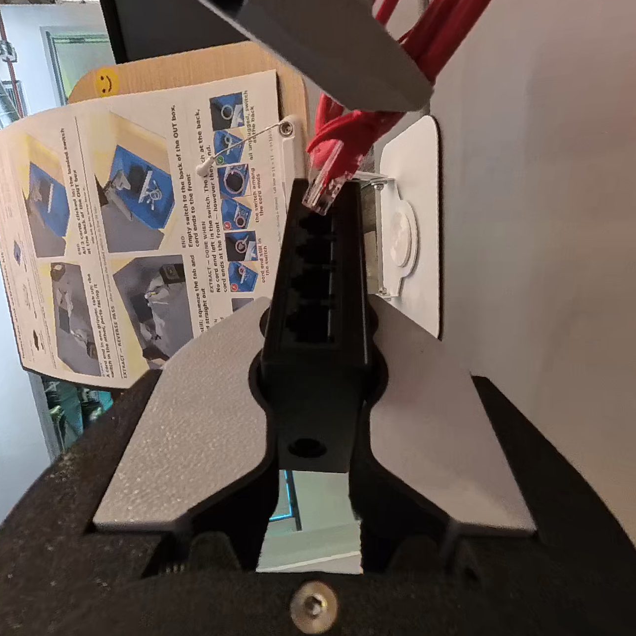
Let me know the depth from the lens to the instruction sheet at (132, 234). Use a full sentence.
The camera sees the instruction sheet at (132, 234) at a depth of 39 centimeters.
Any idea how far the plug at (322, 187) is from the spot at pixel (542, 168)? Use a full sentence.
The direct distance between the plug at (322, 187) and the spot at pixel (542, 168) works out to 19 centimeters.
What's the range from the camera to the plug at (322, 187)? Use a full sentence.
From where the picture was taken, the plug at (322, 187) is about 12 centimeters away.
